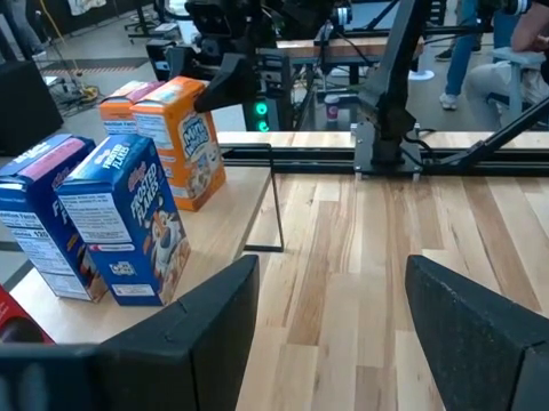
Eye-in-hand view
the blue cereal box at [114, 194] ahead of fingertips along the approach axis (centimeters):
13
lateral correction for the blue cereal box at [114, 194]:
left
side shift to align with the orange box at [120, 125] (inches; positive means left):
8
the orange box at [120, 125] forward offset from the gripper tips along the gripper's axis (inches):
11
